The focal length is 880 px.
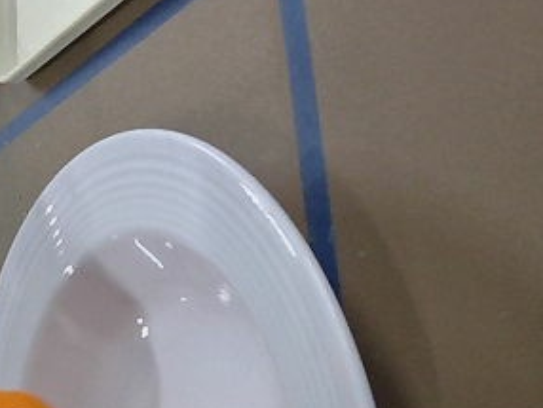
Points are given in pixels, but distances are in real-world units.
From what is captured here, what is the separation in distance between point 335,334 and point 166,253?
8.8 cm

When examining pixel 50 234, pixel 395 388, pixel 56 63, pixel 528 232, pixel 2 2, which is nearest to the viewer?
pixel 528 232

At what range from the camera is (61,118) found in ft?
1.25

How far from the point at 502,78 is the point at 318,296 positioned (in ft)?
0.22

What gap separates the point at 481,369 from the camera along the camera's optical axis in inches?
8.04

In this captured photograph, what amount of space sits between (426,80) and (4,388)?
7.85 inches

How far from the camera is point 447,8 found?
0.22 metres

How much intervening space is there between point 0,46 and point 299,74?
0.694 feet

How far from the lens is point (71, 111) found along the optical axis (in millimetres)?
374

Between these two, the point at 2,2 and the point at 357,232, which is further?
the point at 2,2

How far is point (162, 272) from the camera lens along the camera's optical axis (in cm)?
27.1

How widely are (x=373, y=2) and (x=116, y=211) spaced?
0.10 metres

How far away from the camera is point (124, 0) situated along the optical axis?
34.5cm

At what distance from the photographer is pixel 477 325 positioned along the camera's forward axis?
0.21 m

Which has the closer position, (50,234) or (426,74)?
(426,74)

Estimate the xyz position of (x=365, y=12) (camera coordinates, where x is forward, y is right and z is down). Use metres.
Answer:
(0.242, 0.025, -0.052)

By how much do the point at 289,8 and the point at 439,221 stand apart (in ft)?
0.29

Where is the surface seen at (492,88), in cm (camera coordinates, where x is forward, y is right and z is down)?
(20.8, 5.1, -2.7)

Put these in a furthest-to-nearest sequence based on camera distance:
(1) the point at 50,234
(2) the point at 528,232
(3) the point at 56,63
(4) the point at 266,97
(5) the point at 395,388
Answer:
(3) the point at 56,63, (1) the point at 50,234, (4) the point at 266,97, (5) the point at 395,388, (2) the point at 528,232

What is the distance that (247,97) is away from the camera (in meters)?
0.28

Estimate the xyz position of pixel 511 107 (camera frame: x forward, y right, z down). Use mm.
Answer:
(204, 54, -22)

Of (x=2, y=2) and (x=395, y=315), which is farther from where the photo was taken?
(x=2, y=2)

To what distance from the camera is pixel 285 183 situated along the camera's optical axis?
261mm
